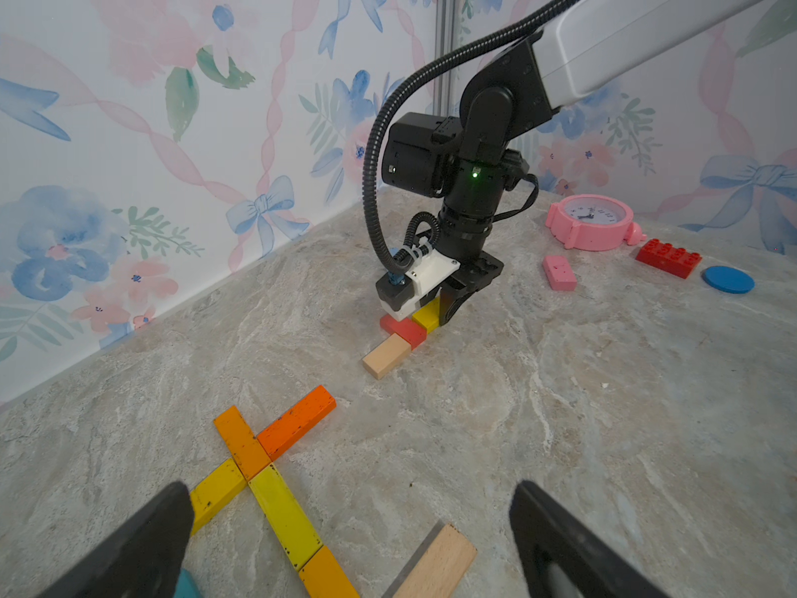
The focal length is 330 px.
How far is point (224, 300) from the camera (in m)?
0.554
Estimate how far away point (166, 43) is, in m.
0.440
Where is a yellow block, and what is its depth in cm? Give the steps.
Pixel: (288, 520)
Edges: (260, 471), (310, 558)
Size in pixels = √((310 - 260)² + (558 - 471)²) = 100 px
Actual size ≈ 8.6 cm
Depth = focal length · actual size / size in pixels = 330 · 8.6 / 100 = 28.4 cm
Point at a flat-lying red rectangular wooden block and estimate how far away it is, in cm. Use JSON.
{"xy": [278, 437], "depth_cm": 35.9}
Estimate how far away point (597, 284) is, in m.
0.483
